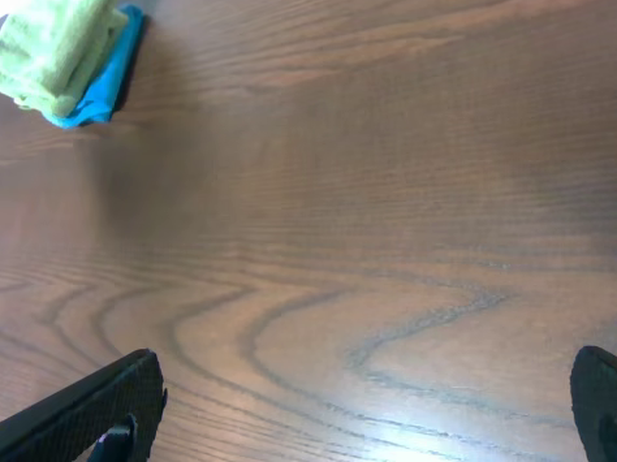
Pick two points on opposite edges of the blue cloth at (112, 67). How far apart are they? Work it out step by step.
True size ~ 15.7 cm
Edge pixels: (68, 128), (141, 27)
Apparent size = sqrt((141 - 68)**2 + (128 - 27)**2) = 125 px
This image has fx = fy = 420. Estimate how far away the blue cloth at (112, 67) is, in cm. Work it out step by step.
Distance = focal length * true size / apparent size = 420 * 15.7 / 125 = 52.8 cm
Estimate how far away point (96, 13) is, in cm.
49.3
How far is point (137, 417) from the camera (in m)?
0.085
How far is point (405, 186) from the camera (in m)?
0.290
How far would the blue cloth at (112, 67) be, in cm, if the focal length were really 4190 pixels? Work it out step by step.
Distance = focal length * true size / apparent size = 4190 * 15.7 / 125 = 526.3 cm
